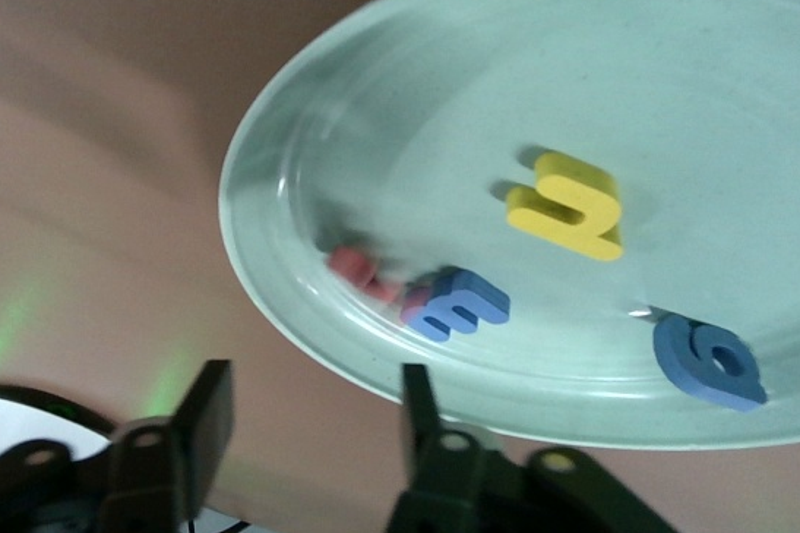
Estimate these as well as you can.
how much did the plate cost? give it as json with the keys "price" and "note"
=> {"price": null, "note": "can't tell what the plate cost from a photo"}
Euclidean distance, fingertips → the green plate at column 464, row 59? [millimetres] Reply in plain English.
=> The gap between the jaw tips and the green plate at column 464, row 59 is about 106 millimeters.
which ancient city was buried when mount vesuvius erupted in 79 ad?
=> pompeii was buried by that eruption, along with nearby towns like herculaneum.
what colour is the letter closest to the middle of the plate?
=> bright yellow
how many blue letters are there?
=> two
